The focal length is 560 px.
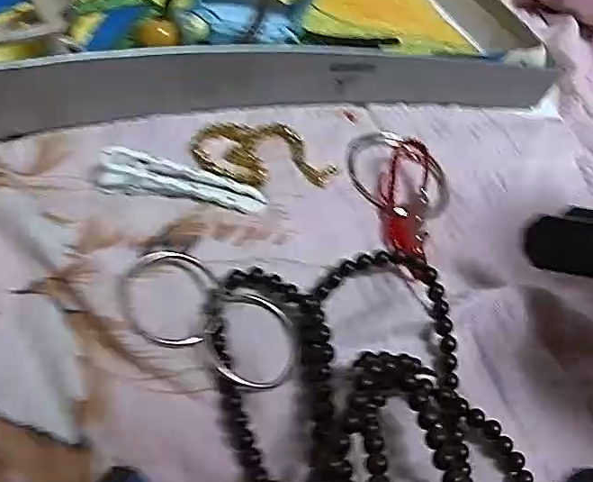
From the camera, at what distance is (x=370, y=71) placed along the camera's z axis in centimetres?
23.9

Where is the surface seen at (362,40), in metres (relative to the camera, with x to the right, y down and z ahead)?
(0.034, -0.112, 0.291)

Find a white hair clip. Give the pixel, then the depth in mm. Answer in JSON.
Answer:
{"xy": [175, 182], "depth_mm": 183}

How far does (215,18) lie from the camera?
9.48 inches

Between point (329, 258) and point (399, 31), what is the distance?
0.207 meters

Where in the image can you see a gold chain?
[247, 155]

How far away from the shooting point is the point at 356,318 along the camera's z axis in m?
0.167

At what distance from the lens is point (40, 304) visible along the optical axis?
137 mm

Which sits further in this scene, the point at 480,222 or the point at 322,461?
the point at 480,222

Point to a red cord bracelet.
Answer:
[409,209]

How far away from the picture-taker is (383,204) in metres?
0.210

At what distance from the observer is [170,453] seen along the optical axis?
0.122m

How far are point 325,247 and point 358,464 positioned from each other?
0.075 meters

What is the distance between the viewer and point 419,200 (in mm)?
219

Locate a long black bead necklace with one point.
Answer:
(382, 416)

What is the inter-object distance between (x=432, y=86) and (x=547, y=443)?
7.15 inches

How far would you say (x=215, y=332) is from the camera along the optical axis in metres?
0.149

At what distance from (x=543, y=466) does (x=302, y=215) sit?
0.114m

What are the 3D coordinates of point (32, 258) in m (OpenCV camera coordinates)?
(-0.075, 0.003, 0.145)

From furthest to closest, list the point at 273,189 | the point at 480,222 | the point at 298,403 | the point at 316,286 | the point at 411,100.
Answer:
the point at 411,100 → the point at 480,222 → the point at 273,189 → the point at 316,286 → the point at 298,403

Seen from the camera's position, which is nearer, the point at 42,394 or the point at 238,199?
the point at 42,394
